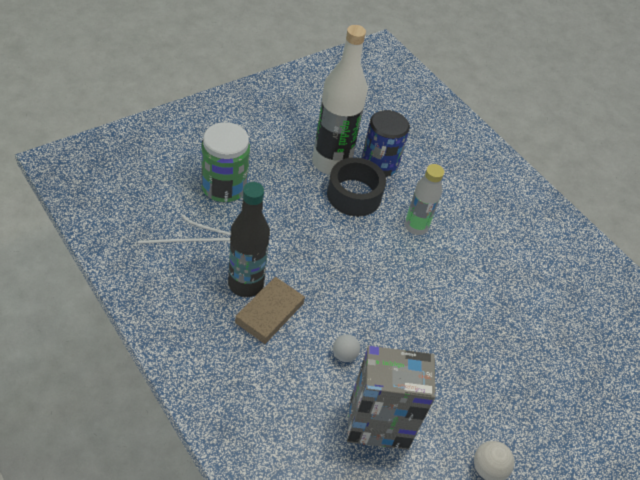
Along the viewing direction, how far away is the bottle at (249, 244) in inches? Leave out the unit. 45.7
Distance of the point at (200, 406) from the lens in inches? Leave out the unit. 44.9
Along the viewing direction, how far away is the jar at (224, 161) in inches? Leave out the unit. 51.3
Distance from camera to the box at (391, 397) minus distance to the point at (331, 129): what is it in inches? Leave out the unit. -14.1
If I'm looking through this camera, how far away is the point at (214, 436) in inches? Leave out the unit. 43.9
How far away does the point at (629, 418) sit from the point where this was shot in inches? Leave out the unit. 47.9
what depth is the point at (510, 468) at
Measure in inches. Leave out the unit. 43.0
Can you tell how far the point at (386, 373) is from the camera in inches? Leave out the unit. 40.2
